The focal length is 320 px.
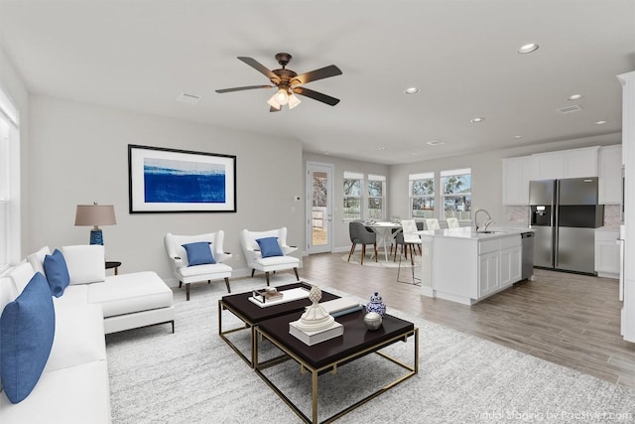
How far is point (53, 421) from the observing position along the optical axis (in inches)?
47.7

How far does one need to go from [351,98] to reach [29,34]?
3.05 meters

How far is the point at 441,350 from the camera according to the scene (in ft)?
8.90

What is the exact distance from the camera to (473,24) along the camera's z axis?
235 centimetres

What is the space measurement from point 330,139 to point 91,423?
5719mm

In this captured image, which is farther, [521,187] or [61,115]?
[521,187]

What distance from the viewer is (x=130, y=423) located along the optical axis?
181 cm

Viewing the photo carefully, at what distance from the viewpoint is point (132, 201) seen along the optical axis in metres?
4.51

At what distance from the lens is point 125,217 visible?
446cm

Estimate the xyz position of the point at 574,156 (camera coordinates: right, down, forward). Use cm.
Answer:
(472, -102, 590)

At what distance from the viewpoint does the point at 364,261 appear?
7055mm

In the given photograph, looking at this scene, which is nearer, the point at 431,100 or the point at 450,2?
the point at 450,2

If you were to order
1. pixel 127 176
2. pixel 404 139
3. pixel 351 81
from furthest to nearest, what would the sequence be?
1. pixel 404 139
2. pixel 127 176
3. pixel 351 81

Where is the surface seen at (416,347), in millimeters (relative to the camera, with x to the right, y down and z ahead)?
(694, 949, 2262)

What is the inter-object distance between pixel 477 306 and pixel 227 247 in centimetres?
379

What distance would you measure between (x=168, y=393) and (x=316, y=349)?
1.05 metres

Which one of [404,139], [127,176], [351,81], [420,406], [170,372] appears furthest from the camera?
[404,139]

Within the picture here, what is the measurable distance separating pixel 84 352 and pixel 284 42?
2507 millimetres

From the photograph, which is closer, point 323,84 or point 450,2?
point 450,2

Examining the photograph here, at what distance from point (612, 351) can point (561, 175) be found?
14.3ft

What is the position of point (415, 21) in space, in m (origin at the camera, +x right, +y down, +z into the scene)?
(0.70, -1.37, 2.31)

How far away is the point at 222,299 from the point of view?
2.93 metres

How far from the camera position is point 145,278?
11.4ft
